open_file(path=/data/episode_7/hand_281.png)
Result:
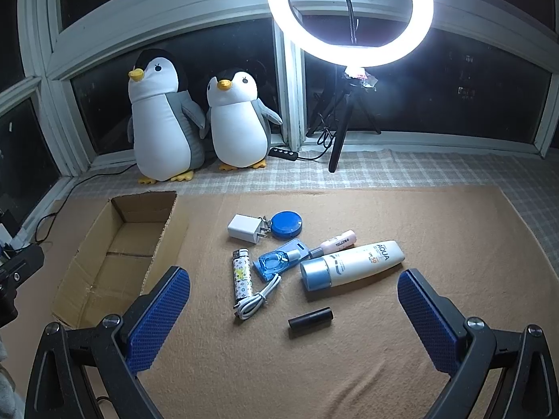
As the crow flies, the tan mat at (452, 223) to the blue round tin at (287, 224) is 29.2 cm.
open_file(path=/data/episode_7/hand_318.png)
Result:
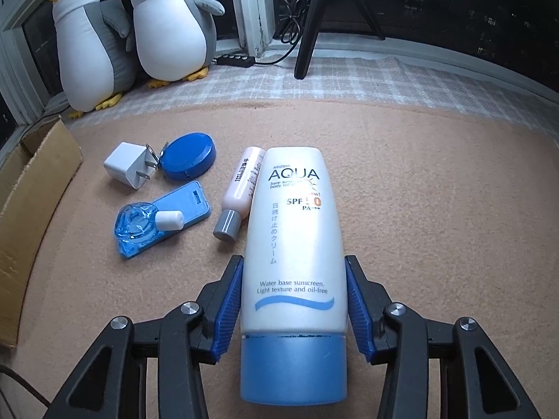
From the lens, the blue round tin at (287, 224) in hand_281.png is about 38.4 cm away.
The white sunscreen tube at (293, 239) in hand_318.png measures 4.5 cm across.
